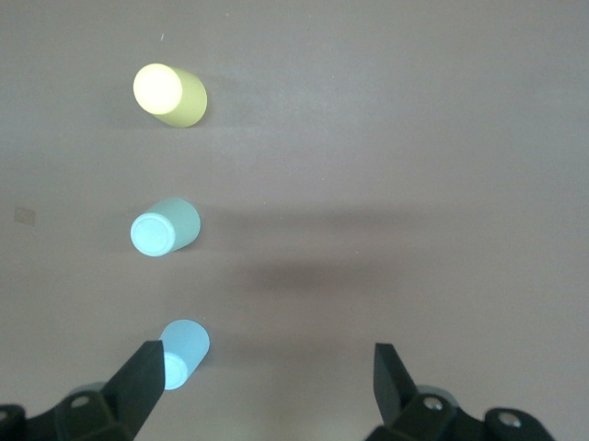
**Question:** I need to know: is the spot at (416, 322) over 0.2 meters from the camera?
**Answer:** Yes.

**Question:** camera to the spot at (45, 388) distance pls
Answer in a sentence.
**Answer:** It's about 0.573 meters away.

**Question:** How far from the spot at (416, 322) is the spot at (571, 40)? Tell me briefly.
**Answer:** Approximately 0.448 meters.

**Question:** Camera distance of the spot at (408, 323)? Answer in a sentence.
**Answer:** It's about 0.551 meters away.

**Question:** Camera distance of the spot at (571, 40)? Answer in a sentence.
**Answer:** The camera is 0.475 meters from the spot at (571, 40).

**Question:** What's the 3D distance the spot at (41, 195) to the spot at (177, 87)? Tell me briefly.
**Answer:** Just about 0.282 meters.

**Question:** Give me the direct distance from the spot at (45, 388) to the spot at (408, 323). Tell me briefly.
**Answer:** Around 0.592 meters.

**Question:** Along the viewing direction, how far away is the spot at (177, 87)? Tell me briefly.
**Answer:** Approximately 0.410 meters.

